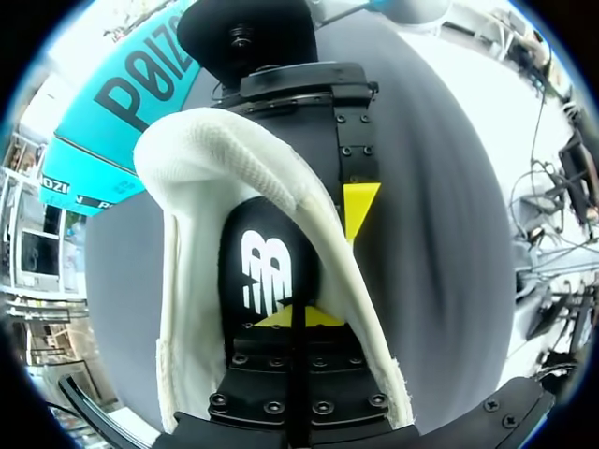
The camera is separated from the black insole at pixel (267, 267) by 11.3 cm.
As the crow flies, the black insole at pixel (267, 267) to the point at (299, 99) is 10.7 cm.
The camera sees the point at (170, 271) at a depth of 6.9 cm.
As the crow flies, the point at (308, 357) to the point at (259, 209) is 8.0 cm.
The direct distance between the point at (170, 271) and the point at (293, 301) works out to 7.1 cm.
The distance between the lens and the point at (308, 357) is 6.8 cm.
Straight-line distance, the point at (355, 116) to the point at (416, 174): 7.6 cm.
